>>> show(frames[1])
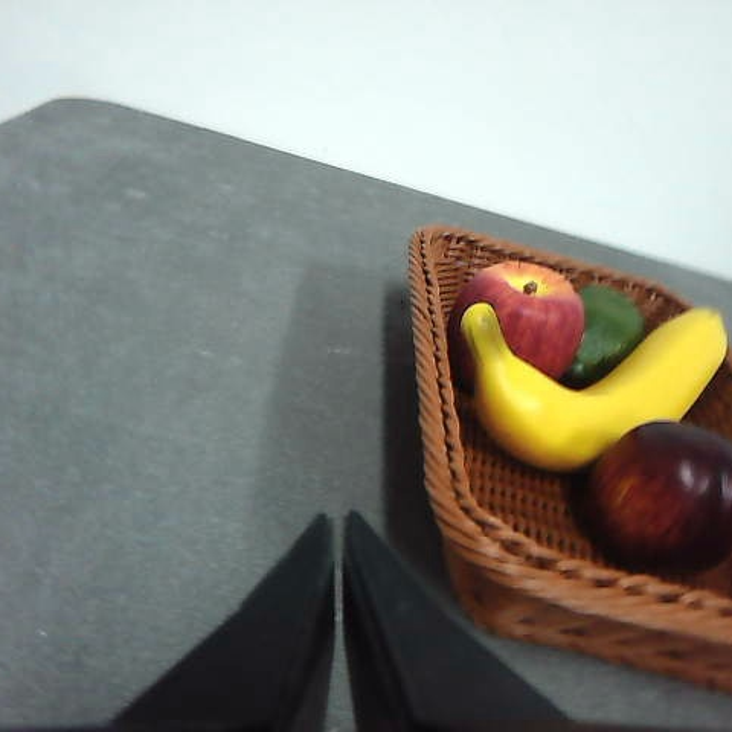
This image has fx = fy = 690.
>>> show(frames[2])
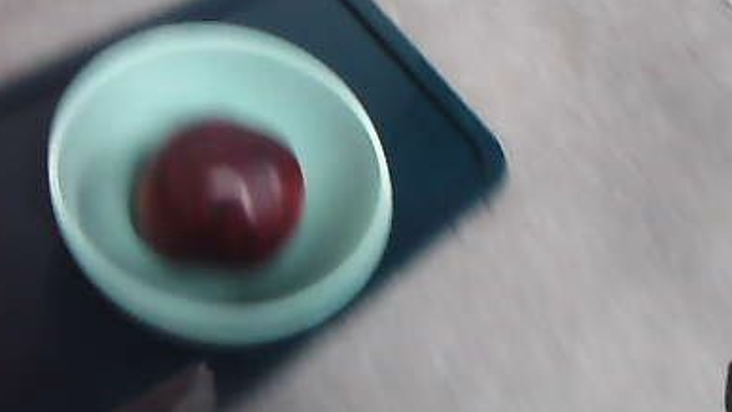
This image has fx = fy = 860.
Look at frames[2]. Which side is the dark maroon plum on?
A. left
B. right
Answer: A
